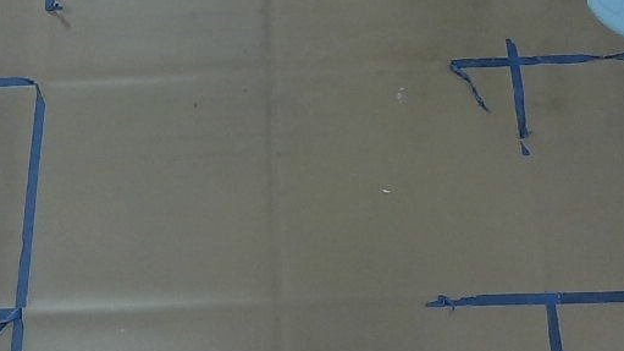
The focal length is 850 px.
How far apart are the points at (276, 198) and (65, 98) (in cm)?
24.6
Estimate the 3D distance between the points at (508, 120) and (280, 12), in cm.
25.9
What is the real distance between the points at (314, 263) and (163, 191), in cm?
16.4
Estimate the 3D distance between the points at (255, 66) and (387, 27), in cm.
14.6
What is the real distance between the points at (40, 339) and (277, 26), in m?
0.390
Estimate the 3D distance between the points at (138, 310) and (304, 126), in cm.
23.9
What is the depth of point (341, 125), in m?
0.857
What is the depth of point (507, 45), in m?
0.886
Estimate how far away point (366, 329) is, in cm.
77.4
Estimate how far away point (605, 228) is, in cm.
79.8
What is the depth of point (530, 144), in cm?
83.7
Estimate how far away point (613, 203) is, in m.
0.806
